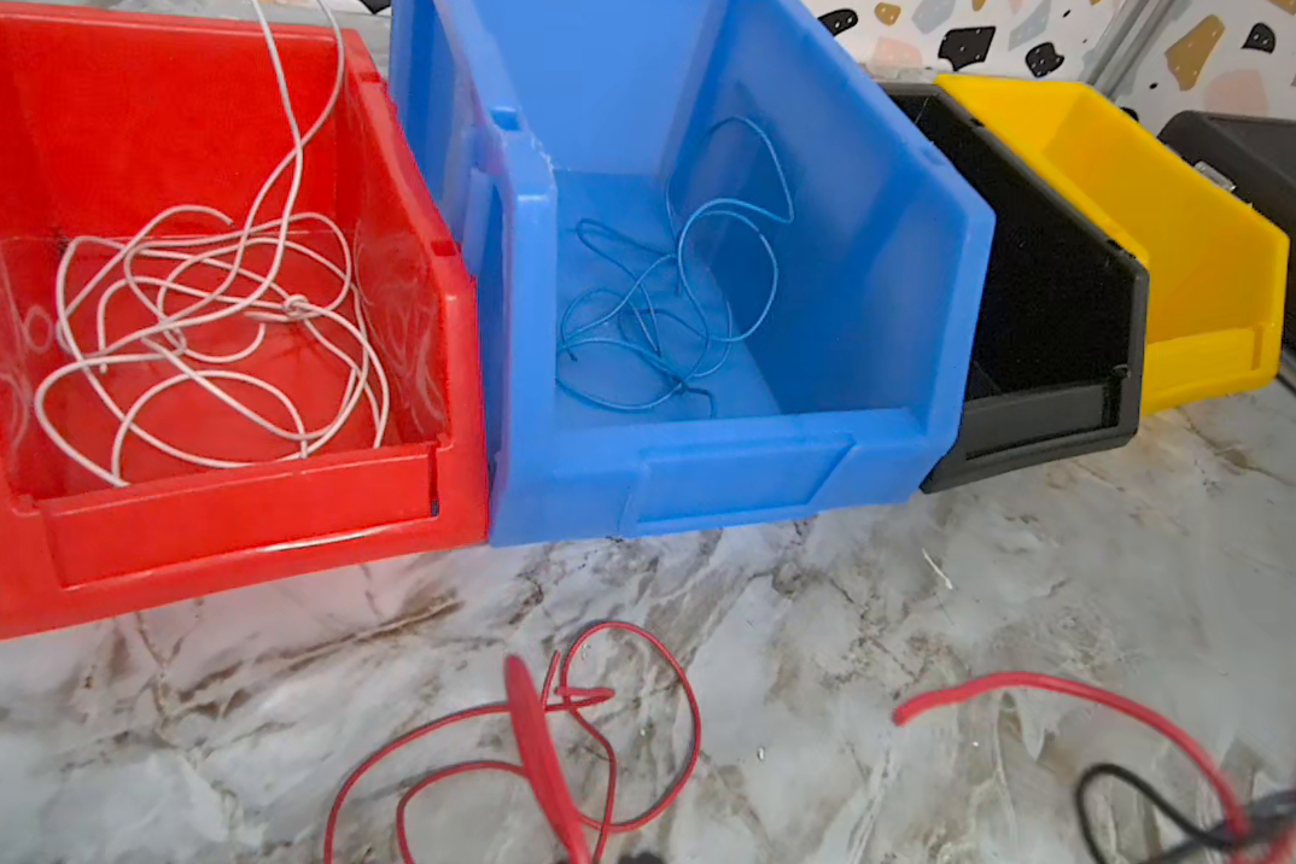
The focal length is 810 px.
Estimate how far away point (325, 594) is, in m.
0.24
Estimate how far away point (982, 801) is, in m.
0.25
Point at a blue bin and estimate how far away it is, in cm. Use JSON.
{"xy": [591, 34], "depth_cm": 35.8}
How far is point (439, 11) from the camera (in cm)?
25.0
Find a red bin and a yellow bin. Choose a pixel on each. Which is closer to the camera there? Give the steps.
Red bin: at (109, 115), depth ~ 27.0 cm
Yellow bin: at (1203, 240), depth ~ 40.5 cm
Comparison: 27.0 < 40.5
Closer to the camera: red bin
